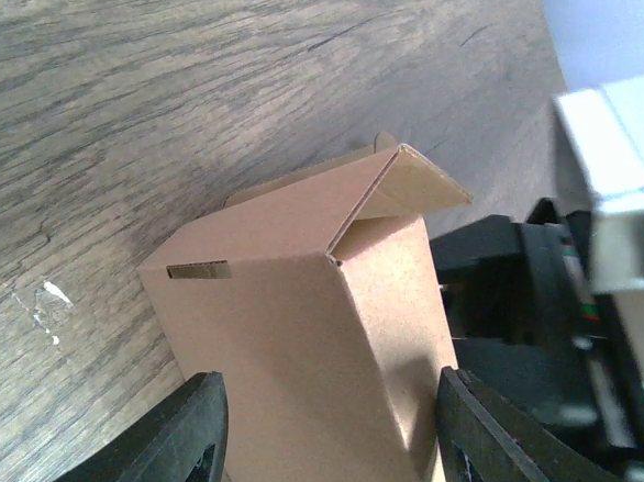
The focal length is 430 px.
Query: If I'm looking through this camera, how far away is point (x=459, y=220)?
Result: approximately 35.3 centimeters
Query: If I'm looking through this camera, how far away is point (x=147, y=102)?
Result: approximately 19.1 centimeters
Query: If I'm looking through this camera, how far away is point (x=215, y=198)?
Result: approximately 20.9 centimeters
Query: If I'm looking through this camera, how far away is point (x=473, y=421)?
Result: approximately 7.1 centimeters
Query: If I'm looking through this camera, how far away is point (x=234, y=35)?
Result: approximately 22.5 centimeters
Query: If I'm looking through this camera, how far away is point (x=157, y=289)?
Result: approximately 16.9 centimeters
